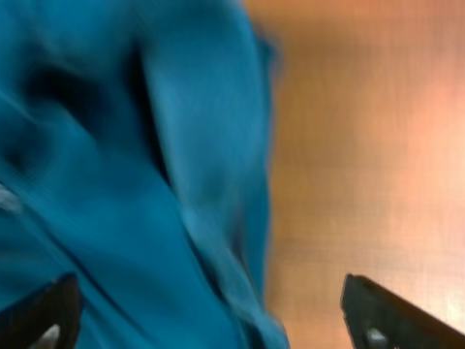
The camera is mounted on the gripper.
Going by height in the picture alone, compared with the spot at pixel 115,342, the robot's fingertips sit higher.
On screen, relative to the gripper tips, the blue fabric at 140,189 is higher.
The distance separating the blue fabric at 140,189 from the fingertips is 108 millimeters.
